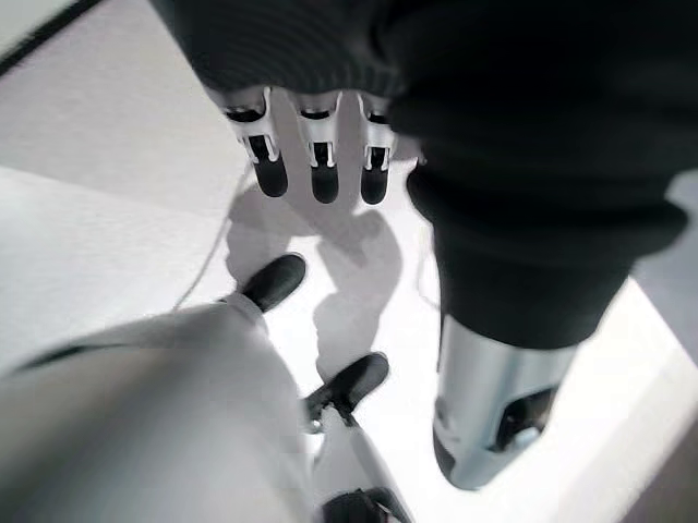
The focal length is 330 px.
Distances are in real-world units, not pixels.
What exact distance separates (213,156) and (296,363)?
1.225 ft

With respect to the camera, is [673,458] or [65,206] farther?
[673,458]

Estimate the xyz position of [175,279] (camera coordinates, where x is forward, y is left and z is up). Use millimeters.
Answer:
(530, 266, 12)

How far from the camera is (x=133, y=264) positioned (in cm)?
51.1

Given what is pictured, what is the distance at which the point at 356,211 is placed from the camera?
0.604 meters

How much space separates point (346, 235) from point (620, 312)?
0.642m

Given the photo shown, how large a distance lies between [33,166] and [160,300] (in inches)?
9.62

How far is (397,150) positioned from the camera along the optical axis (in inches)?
24.11

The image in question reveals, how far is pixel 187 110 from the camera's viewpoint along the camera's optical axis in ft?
1.711

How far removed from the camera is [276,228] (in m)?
0.576

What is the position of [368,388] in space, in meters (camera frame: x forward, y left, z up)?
(0.580, -0.044, -0.178)

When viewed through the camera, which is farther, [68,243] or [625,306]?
[625,306]

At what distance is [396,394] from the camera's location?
642 millimetres

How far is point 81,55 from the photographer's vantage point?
0.479 meters

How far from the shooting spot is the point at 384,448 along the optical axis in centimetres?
64.6

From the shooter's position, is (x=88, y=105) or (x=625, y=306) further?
(x=625, y=306)

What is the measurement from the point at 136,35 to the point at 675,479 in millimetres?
1470

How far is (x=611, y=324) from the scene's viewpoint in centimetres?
73.8

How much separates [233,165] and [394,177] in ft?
0.924

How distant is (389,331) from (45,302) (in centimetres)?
54.2

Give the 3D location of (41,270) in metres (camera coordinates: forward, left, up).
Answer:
(0.477, 0.427, 0.023)
